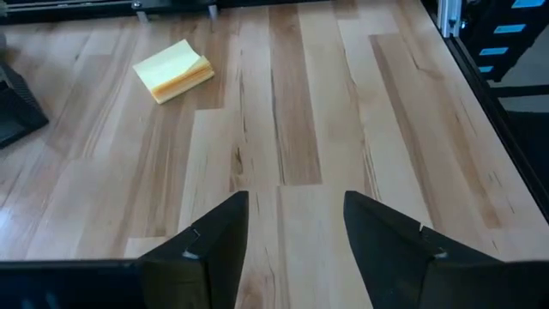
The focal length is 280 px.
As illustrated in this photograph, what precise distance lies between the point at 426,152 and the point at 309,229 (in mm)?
143

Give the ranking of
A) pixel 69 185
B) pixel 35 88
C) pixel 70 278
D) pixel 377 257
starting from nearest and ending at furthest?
pixel 70 278 → pixel 377 257 → pixel 69 185 → pixel 35 88

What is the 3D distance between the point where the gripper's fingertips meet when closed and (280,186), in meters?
0.158

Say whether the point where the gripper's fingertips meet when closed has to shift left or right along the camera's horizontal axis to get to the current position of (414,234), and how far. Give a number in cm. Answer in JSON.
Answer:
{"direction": "right", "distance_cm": 2.5}

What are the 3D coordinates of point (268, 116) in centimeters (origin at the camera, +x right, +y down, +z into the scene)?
(-0.9, -4.5, 31.3)

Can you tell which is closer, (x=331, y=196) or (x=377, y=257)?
(x=377, y=257)

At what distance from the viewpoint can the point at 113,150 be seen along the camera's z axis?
11.83 inches

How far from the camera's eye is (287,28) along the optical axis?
0.396 m

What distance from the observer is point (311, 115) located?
1.017ft

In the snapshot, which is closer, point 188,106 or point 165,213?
point 165,213

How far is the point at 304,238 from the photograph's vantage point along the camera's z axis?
0.240 meters

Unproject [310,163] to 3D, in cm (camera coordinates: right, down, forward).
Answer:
(3.3, 0.7, 27.8)

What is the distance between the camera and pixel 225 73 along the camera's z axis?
35.4 cm

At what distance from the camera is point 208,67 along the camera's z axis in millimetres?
343

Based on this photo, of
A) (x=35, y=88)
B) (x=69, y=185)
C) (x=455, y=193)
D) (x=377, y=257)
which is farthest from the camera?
(x=35, y=88)

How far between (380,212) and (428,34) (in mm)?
381

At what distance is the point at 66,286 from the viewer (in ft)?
0.112

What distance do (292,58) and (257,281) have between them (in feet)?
0.884

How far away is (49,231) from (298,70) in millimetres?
313

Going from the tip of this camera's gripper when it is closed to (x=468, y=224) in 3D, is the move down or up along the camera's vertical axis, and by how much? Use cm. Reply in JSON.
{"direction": "down", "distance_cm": 3.9}

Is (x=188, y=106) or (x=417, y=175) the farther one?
(x=188, y=106)

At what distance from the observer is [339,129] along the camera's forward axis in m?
0.298

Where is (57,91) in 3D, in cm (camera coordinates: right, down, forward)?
(-28.3, -8.4, 35.5)

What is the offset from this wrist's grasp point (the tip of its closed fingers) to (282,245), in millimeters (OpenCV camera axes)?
(-5, 57, 128)

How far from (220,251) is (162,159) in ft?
0.821

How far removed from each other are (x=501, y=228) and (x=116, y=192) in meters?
0.353

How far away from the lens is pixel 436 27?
38.1 cm
